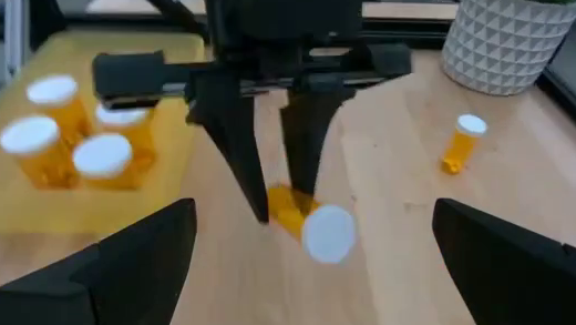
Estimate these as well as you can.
Operator: Looking at this photo, what's the depth of the point at (455, 306), in meters?
Robot: 0.285 m
Operator: Please report the distance between the lens and the point at (471, 305). [meters]
Robot: 0.092 m
Operator: Give the depth of the point at (26, 99) relative to the camera. [meters]
Robot: 0.364 m
